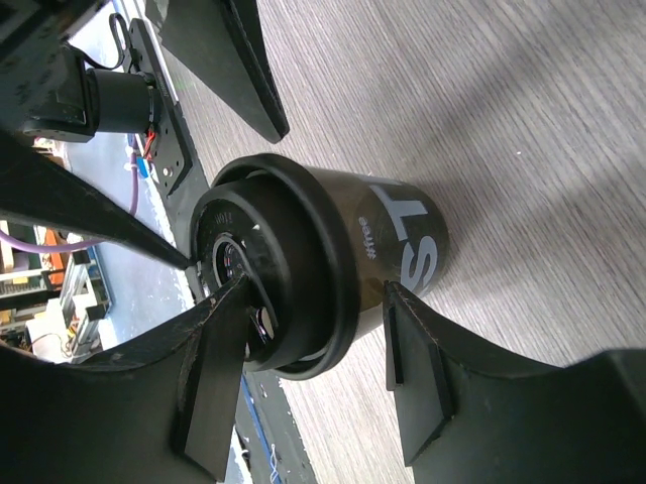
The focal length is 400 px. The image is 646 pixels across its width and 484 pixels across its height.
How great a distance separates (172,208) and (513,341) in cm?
37.8

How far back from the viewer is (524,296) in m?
0.179

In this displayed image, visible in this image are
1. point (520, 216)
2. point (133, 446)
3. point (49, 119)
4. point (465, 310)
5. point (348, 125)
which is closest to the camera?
point (133, 446)

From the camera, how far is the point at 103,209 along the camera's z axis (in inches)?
4.83

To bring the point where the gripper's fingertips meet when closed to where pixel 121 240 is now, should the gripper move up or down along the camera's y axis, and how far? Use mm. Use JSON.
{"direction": "up", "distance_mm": 18}

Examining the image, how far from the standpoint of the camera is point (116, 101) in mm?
392

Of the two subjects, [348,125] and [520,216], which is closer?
[520,216]

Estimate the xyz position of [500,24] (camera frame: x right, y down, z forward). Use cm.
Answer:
(7.7, -9.5, 17.1)

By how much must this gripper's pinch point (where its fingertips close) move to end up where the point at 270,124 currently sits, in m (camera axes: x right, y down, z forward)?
(-0.022, -0.071, 0.030)

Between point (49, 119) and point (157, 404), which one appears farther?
point (49, 119)

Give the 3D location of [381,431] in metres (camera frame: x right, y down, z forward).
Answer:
(0.037, 0.123, 0.255)

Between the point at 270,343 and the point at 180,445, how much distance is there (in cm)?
5.9

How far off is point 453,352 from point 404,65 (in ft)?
0.573

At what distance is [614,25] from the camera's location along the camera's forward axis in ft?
0.469

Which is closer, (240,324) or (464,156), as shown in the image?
(240,324)

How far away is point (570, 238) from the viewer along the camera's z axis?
0.162 metres

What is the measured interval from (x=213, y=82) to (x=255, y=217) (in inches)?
3.25

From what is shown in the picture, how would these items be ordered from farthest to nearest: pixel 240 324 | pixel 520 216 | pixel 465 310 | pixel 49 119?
pixel 49 119, pixel 465 310, pixel 520 216, pixel 240 324

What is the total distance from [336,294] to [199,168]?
306 mm

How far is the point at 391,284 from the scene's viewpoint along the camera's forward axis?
136 millimetres

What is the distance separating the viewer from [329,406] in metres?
0.289

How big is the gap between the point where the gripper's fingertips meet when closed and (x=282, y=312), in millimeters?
25

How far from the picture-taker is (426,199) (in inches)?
7.78

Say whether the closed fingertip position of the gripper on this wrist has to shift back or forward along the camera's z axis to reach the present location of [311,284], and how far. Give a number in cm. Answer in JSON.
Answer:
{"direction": "back", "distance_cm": 2.3}

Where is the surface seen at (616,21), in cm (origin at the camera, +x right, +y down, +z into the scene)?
(10.6, -8.0, 14.2)

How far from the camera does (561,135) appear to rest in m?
0.159

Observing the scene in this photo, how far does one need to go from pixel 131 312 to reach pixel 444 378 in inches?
24.57
